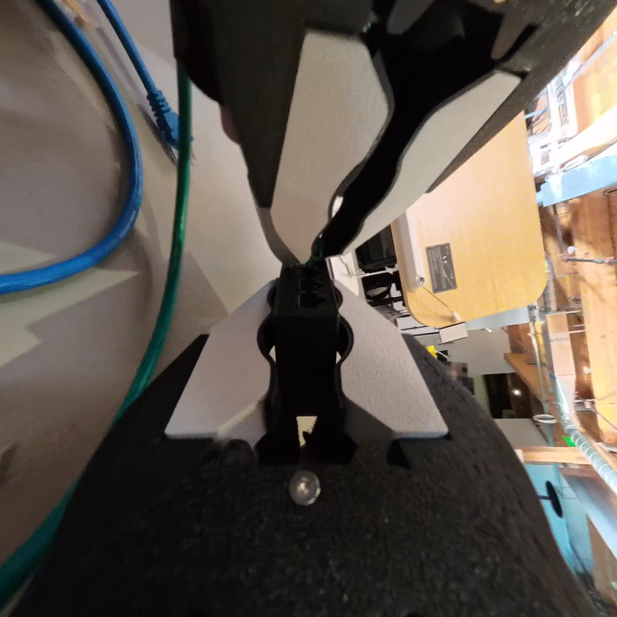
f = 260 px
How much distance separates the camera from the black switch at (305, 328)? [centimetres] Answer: about 9.3 centimetres
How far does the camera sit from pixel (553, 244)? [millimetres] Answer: about 4600 millimetres
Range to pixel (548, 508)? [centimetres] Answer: about 451.7 centimetres
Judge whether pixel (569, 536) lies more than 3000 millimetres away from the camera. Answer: yes
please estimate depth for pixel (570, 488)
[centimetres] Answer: about 457.4 centimetres
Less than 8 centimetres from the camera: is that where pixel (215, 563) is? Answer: yes
